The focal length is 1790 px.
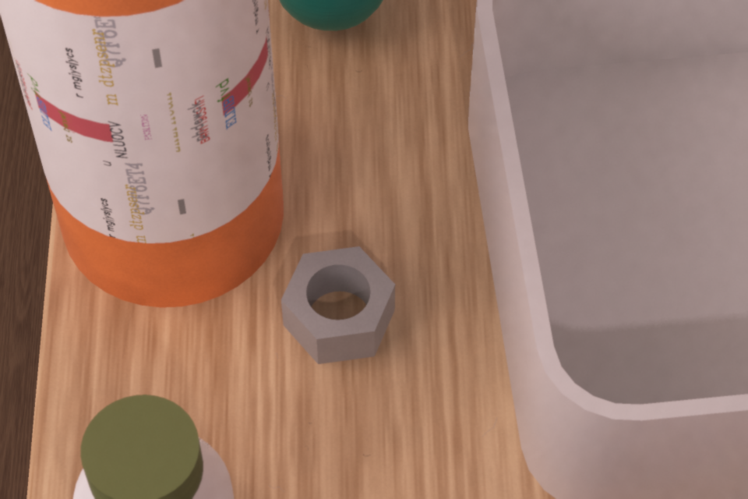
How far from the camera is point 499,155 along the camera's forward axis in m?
0.55

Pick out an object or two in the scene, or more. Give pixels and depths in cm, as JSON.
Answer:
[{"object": "nut", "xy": [332, 278], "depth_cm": 58.7}]

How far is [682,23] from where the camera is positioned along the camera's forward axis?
62.5 cm

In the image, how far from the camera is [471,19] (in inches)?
25.79

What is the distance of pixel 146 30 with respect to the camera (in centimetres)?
47.0

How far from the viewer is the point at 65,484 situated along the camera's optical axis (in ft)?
1.83

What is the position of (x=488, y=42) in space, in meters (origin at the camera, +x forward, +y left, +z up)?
(0.567, -0.036, 0.066)

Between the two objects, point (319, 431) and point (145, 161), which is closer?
point (145, 161)

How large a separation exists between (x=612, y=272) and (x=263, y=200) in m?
0.12

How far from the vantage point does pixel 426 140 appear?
62.6 cm

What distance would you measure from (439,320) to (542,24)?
11.1cm

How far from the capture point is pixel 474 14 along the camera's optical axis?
65.6 cm

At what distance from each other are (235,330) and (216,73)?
11.5 cm

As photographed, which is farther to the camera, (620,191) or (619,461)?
(620,191)

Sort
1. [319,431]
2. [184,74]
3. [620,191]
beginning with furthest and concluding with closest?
[620,191]
[319,431]
[184,74]

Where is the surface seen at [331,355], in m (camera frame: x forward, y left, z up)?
(0.576, 0.014, -0.034)

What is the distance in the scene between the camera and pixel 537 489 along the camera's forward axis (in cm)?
55.6

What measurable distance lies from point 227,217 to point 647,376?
0.14 metres
